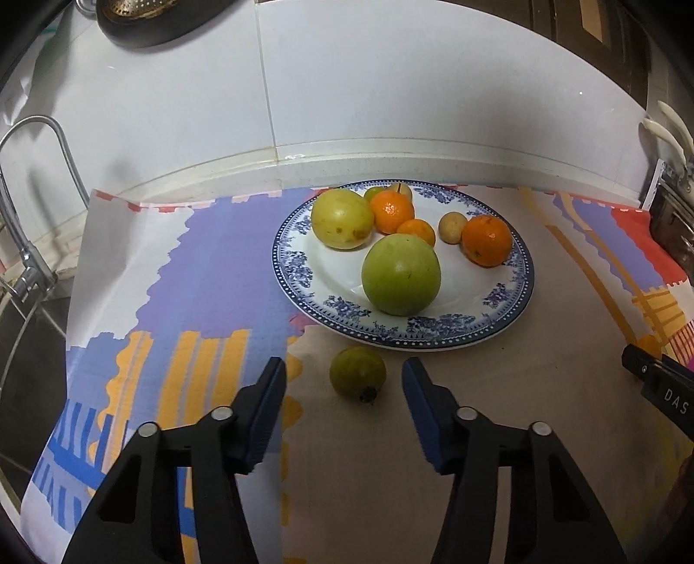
If I'm looking through this camera, how far away is the big green apple seen at (401, 274)? Measure in meters. A rough figure will do. Digits only. 0.15
What's the depth of the small green fruit seen at (357, 372) in this frame? Measure in meters. A rough figure will do. Digits only. 0.12
Give the depth of the plate seen at (299, 260) relative to the camera. Measure in meters. A rough figure will do. Digits only. 0.20
Could you tell me how far apart the small green fruit seen at (357, 372) and the plate seen at (299, 260) really are? Measure in meters. A rough figure will do. Digits only. 0.11
how far away is the surface at (220, 232) from the camera in this shot
Measure in meters. A rough figure will do. Digits only. 0.25
